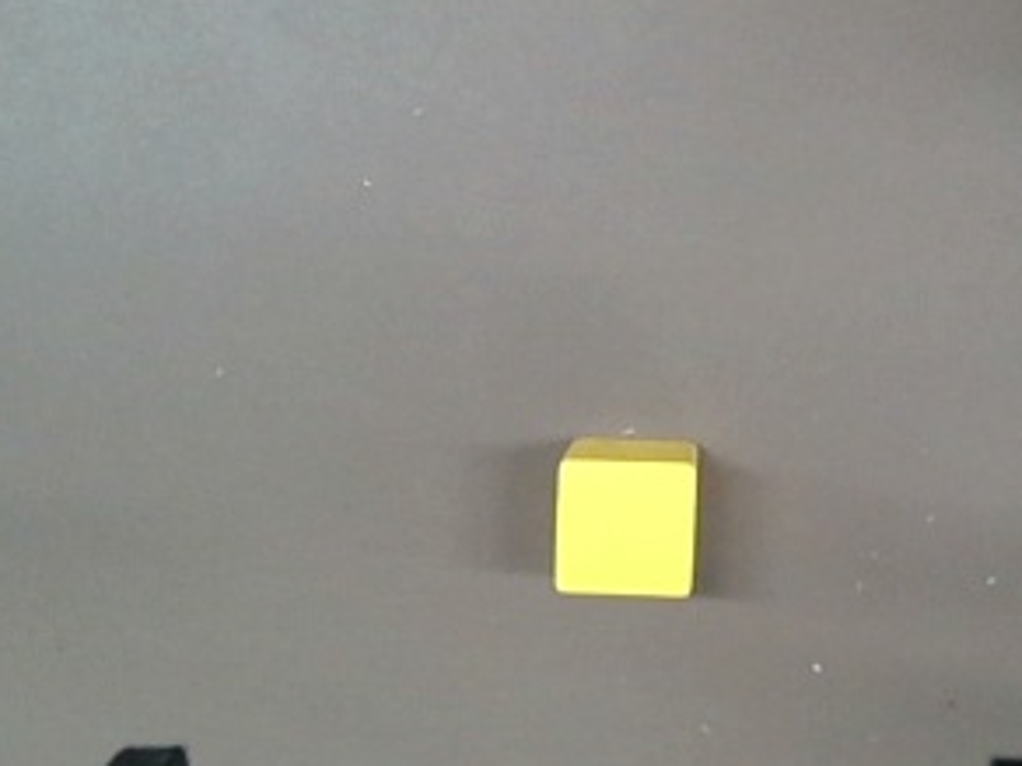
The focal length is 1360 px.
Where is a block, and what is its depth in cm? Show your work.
Position in the image: (631, 522)
Edge pixels: (554, 519), (698, 519)
Span in the image = 698 - 554 = 144 px
Real span: about 5.2 cm
Distance from the camera = focal length * real span / span in the image = 1360 * 5.2 / 144 = 49.1 cm
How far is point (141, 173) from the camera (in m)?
0.531
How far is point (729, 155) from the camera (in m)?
0.528
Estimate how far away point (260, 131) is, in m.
0.530
